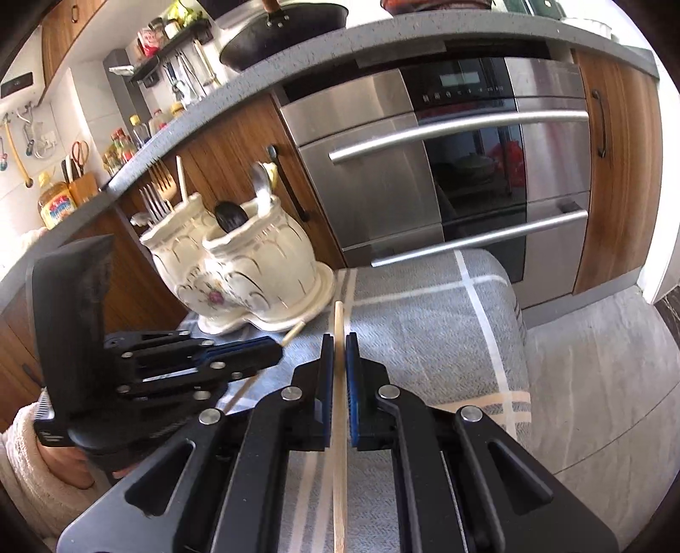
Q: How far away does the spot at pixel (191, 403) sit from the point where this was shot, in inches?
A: approx. 4.1 in
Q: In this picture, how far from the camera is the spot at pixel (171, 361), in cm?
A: approx. 14.8 cm
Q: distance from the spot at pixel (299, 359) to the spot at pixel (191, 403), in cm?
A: approx. 12.7 cm
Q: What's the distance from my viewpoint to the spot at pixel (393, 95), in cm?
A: approx. 32.3 cm
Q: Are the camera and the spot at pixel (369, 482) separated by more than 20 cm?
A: no
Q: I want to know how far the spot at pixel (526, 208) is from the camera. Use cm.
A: approx. 40.8 cm
